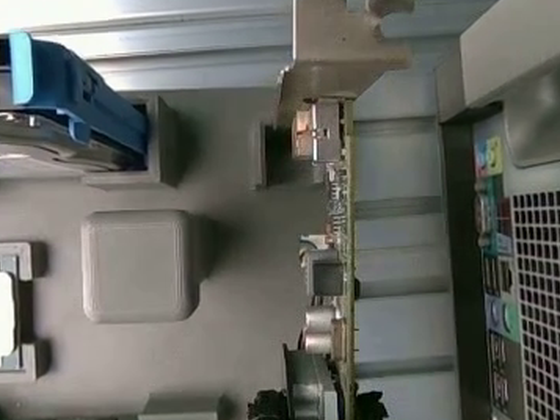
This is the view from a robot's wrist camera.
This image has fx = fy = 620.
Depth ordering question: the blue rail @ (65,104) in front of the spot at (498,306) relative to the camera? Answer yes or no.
yes
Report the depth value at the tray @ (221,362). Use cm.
29.8 cm
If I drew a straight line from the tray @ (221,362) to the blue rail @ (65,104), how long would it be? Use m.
0.178 m
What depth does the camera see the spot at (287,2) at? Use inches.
12.0 in
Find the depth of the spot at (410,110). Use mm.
304 mm
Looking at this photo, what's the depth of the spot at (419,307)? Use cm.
30.3 cm
